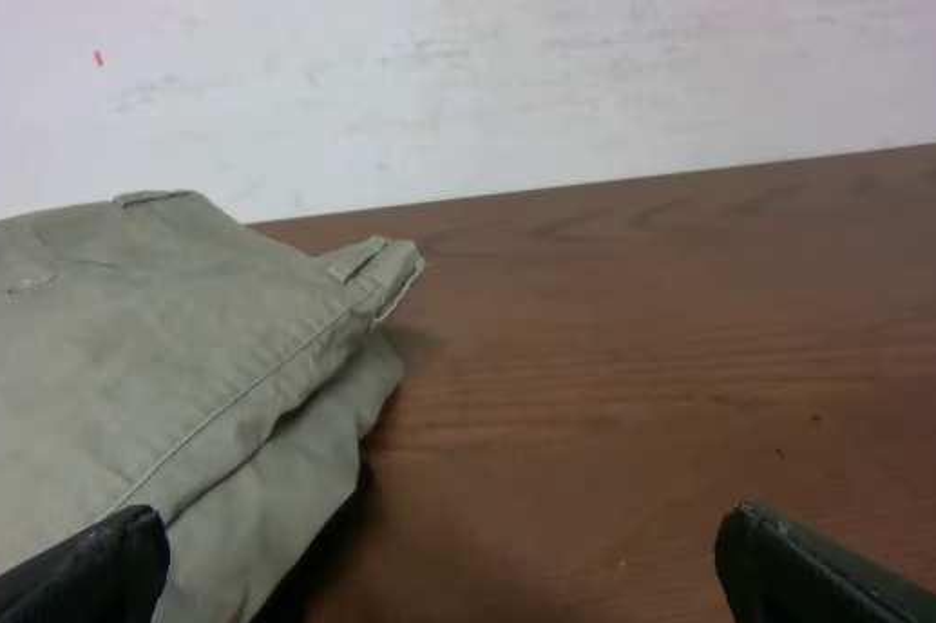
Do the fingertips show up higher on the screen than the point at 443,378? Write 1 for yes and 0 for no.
0.
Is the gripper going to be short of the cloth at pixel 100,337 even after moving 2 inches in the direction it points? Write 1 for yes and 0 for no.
1
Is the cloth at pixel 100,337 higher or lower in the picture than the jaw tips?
Higher.
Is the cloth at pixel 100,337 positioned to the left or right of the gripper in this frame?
Left.
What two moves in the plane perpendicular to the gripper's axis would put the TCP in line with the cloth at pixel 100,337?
Left by 5.0 inches, then down by 1.0 inches.
